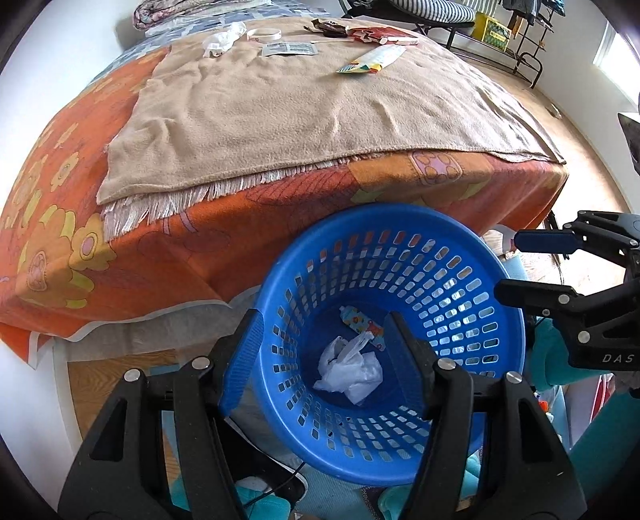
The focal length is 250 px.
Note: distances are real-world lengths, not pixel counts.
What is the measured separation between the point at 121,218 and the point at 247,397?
13.80 inches

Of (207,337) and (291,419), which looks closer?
(291,419)

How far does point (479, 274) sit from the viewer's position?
0.222 metres

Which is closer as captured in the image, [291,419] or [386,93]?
[291,419]

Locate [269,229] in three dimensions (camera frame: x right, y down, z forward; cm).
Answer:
(-4.0, -1.8, 18.6)

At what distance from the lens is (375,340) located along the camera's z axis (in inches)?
15.59

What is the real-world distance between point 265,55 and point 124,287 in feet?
1.076

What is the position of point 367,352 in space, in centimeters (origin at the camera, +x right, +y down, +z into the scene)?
(7.6, 16.6, 38.3)

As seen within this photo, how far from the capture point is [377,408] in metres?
0.319

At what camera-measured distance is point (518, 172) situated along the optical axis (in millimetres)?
210

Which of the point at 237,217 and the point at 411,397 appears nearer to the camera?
the point at 411,397

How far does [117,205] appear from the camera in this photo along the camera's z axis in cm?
14.8

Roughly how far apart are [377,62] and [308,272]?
0.885ft

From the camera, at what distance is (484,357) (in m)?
0.208

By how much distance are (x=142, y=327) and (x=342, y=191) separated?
47.6cm

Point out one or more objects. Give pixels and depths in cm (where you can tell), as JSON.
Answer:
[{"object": "blue perforated basket", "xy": [461, 256], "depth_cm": 23.2}, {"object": "tan blanket", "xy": [279, 111], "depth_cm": 18.7}, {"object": "dark wrapper", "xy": [330, 27]}, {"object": "crumpled white plastic bag", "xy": [349, 371], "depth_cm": 33.6}, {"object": "orange flowered cover", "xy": [61, 256]}, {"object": "red packet", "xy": [379, 36]}]

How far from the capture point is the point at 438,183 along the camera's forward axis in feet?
0.628

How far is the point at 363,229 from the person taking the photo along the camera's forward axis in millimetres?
237
